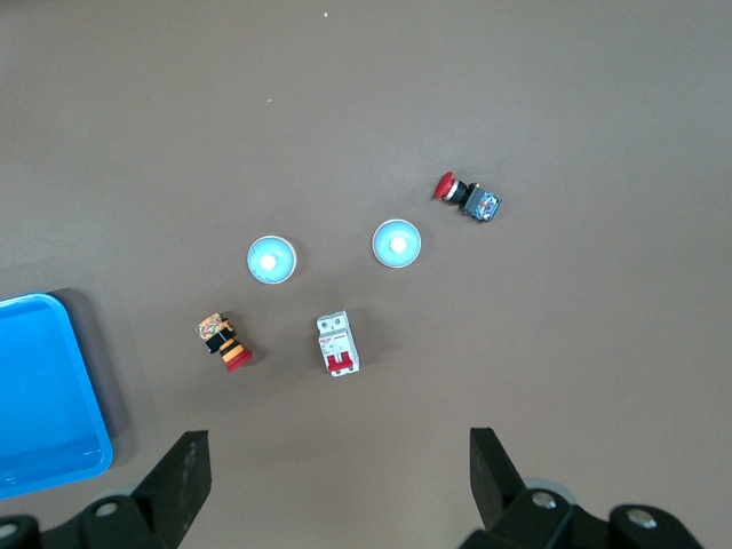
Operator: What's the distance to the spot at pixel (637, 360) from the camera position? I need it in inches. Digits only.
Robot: 24.2
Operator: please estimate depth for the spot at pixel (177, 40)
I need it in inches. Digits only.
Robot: 22.0
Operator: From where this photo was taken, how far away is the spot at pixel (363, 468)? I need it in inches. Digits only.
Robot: 24.9
